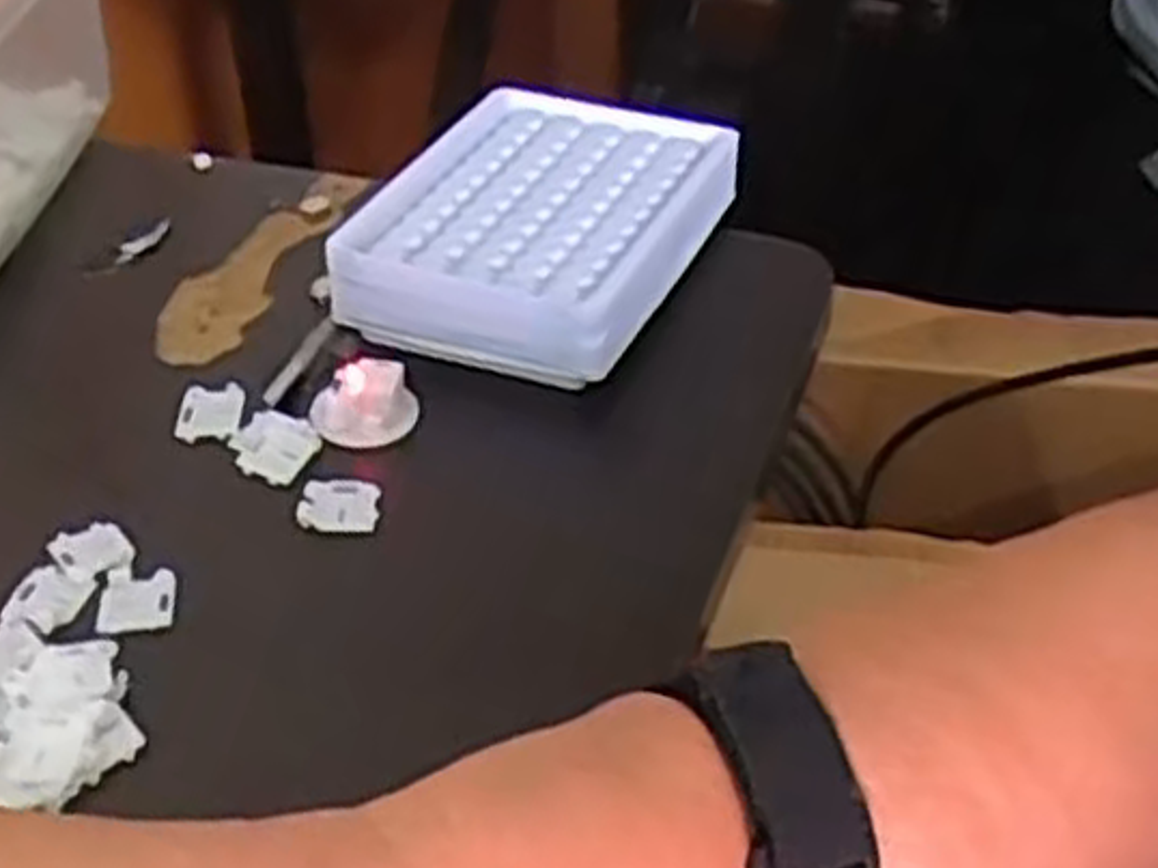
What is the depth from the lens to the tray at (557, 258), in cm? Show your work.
Edge pixels: (327, 238), (710, 238)
Actual size across the line of sight ≈ 13.2 cm
Apparent size = 710 − 327 = 383 px
Focal length ≈ 1490 px
Depth = focal length × actual size ÷ apparent size = 1490 × 13.2 ÷ 383 = 51.4 cm
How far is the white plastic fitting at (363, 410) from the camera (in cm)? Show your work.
Edge pixels: (309, 408), (419, 408)
Actual size across the line of sight ≈ 3.4 cm
Apparent size = 419 − 309 = 110 px
Depth = focal length × actual size ÷ apparent size = 1490 × 3.4 ÷ 110 = 46.1 cm
